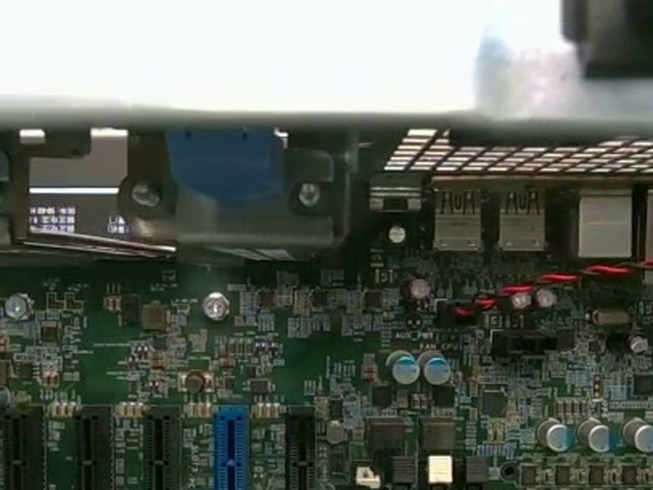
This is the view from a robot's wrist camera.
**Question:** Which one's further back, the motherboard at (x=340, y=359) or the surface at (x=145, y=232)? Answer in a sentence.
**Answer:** For the motherboard at (x=340, y=359) versus the surface at (x=145, y=232), the deeper object is the motherboard at (x=340, y=359).

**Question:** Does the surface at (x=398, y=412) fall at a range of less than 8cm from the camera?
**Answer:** nope

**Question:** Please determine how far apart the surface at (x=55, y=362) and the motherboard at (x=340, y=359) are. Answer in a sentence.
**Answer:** As the crow flies, the surface at (x=55, y=362) to the motherboard at (x=340, y=359) is 8.6cm.

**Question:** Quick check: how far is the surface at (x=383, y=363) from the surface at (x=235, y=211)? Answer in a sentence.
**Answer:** The distance of the surface at (x=383, y=363) from the surface at (x=235, y=211) is about 12.0cm.

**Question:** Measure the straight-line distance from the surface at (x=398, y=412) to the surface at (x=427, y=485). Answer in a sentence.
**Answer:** The surface at (x=427, y=485) lies at a distance from the surface at (x=398, y=412) of about 2.3cm.

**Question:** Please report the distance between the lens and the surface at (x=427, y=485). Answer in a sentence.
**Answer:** The distance from the camera to the surface at (x=427, y=485) is 18.3cm.

